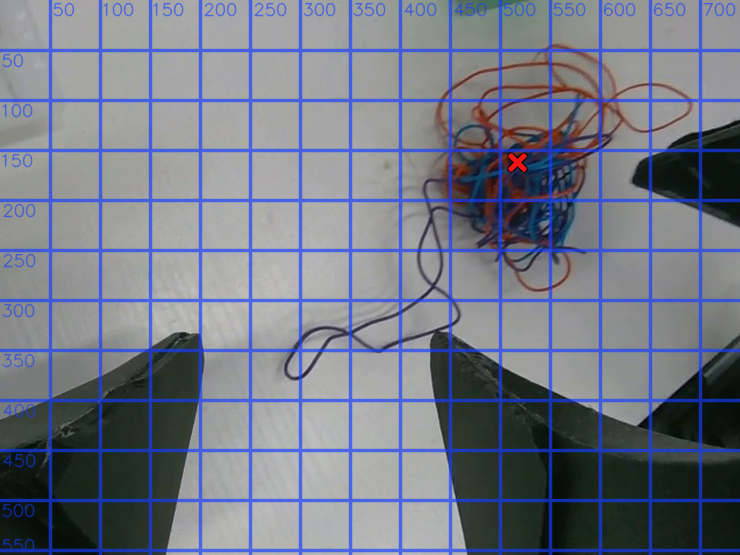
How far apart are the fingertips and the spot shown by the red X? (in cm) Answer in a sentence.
The distance from the fingertips to the spot shown by the red X is 19.4 centimeters.

